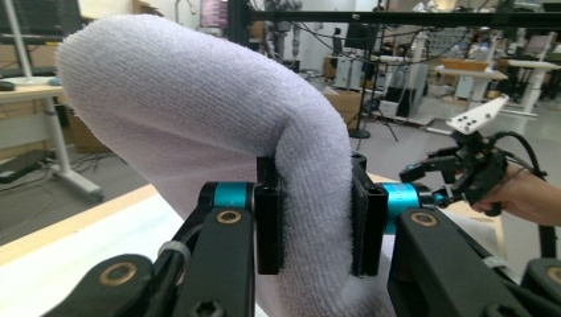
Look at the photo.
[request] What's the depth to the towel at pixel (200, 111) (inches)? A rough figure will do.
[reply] 3 inches
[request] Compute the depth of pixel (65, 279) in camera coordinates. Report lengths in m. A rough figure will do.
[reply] 0.32 metres
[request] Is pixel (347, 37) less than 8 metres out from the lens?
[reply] yes
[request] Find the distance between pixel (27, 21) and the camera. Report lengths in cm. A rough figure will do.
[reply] 138 centimetres
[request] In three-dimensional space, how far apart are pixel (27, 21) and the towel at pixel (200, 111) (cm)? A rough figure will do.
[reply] 188 centimetres
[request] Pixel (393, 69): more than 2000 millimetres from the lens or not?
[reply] yes
